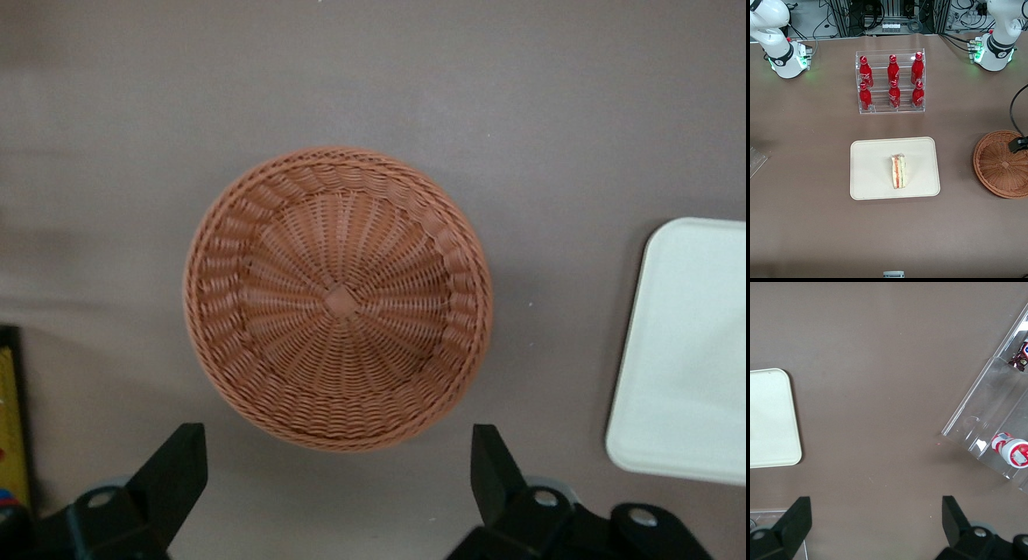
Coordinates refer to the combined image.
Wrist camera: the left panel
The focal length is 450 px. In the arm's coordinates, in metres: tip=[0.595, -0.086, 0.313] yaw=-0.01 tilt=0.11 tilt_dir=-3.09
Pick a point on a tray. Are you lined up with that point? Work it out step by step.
Tray: at (687, 361)
Where the gripper would land: (393, 286)
Offset right in the image ≈ 0.296 m
Offset up in the image ≈ -0.076 m
Image right, in the arm's axes = (cos(yaw), sin(yaw)) = (cos(-0.01), sin(-0.01)) = (1.000, -0.010)
Image up, in the arm's axes = (-sin(yaw), cos(yaw)) = (0.010, 1.000)
Move = offset right × image right + offset up × image up = 0.296 × (1.000, -0.010) + (-0.076) × (0.010, 1.000) = (0.295, -0.079) m
New position = tip + move = (0.595, -0.086) + (0.295, -0.079) = (0.890, -0.165) m
Length of the move = √(0.295² + (-0.079)²) = 0.305 m
Lined up (within 0.02 m)? 0.305 ≥ 0.02, so no
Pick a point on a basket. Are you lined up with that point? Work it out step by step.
Basket: at (210, 290)
Where the gripper would land: (393, 286)
Offset right in the image ≈ -0.181 m
Offset up in the image ≈ -0.001 m
Image right, in the arm's axes = (cos(yaw), sin(yaw)) = (cos(-0.01), sin(-0.01)) = (1.000, -0.010)
Image up, in the arm's axes = (-sin(yaw), cos(yaw)) = (0.010, 1.000)
Move = offset right × image right + offset up × image up = -0.181 × (1.000, -0.010) + (-0.001) × (0.010, 1.000) = (-0.181, 0.001) m
New position = tip + move = (0.595, -0.086) + (-0.181, 0.001) = (0.414, -0.085) m
Length of the move = √((-0.181)² + 0.001²) = 0.181 m
Lined up (within 0.02 m)? 0.181 ≥ 0.02, so no
